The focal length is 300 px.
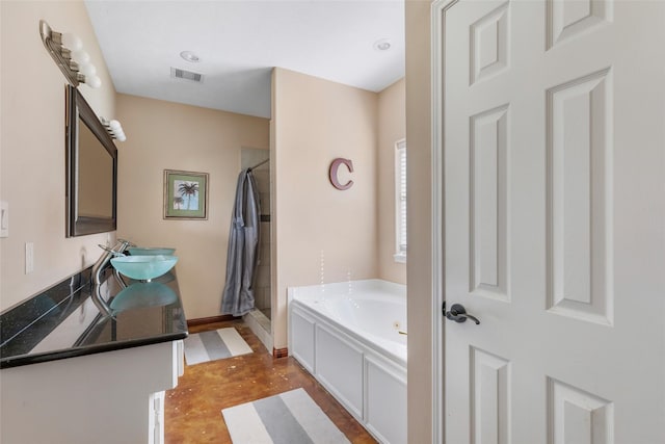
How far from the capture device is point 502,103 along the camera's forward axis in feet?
3.32

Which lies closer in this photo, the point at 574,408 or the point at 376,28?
the point at 574,408

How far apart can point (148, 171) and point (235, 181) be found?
0.96 meters

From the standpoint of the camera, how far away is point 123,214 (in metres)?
3.27

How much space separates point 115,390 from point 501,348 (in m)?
1.22

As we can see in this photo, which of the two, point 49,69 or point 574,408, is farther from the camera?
point 49,69

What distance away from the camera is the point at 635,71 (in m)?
0.73

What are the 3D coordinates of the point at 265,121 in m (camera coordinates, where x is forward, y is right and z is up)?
(4.08, -0.90, 1.36)

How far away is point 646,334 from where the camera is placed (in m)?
0.70

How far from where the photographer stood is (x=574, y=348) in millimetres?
824

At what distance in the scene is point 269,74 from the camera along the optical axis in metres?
2.89

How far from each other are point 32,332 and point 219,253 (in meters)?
2.80

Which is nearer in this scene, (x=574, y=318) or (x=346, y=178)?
(x=574, y=318)

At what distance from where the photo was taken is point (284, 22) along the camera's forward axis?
212 cm

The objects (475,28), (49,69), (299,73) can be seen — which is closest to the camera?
(475,28)

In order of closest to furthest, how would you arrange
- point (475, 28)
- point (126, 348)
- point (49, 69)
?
1. point (126, 348)
2. point (475, 28)
3. point (49, 69)

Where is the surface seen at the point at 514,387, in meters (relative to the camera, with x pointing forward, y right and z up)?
(0.96, 0.58, -0.52)

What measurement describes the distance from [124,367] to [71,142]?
1276 mm

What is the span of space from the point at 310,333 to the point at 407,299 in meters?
1.31

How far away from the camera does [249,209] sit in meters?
3.62

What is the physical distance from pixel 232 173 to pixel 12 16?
282 centimetres

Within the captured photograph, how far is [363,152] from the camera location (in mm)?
3184

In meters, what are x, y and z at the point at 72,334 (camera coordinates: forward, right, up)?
(0.99, -0.85, -0.36)
